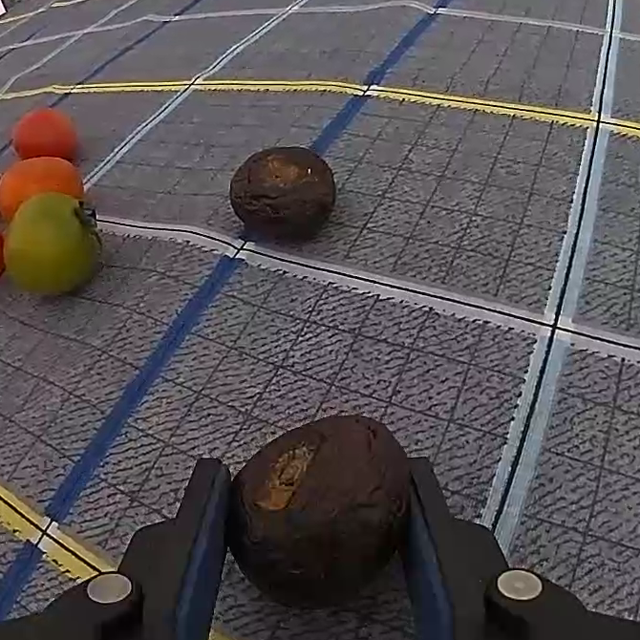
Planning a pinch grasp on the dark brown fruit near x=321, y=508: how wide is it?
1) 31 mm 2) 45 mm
1)
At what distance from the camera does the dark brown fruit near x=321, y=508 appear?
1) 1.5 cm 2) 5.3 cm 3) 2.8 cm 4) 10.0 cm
4)
